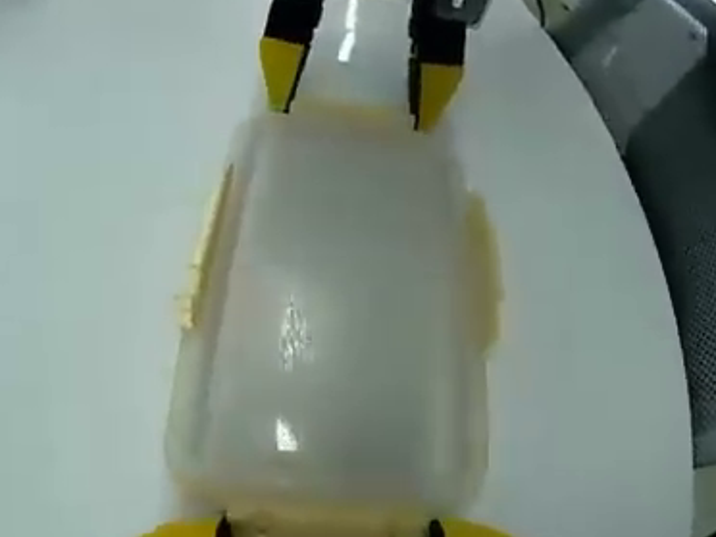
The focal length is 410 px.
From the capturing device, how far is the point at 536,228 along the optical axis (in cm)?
19.7

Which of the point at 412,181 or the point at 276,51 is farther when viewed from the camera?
the point at 412,181

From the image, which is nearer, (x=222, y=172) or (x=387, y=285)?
(x=387, y=285)

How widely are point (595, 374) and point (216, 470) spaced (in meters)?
0.166

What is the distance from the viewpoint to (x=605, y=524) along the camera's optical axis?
127 mm

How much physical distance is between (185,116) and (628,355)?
26.4cm

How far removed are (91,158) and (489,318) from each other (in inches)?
8.38

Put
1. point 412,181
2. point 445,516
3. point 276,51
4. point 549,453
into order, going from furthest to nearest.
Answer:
point 412,181, point 276,51, point 549,453, point 445,516

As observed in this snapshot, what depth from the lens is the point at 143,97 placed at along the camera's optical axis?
0.209 meters

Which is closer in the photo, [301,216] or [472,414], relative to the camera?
[472,414]

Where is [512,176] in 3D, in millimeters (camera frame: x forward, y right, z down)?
(214, 86, -54)

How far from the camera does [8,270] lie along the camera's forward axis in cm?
14.3

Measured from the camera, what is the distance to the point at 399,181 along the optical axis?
0.627 feet

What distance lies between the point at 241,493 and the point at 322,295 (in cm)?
7.6

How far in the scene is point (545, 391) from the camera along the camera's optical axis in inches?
6.05

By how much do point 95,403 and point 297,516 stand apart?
0.086 m

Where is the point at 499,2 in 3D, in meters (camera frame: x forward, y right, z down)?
(0.379, 0.164, -0.313)

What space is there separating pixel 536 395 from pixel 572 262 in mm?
78

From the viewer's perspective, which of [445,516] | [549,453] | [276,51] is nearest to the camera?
[445,516]

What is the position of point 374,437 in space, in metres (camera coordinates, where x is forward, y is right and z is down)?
(0.127, 0.006, 0.056)

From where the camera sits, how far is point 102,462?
0.371 feet

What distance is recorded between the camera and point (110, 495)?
10.8 centimetres

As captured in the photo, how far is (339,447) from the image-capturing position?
4.89 inches
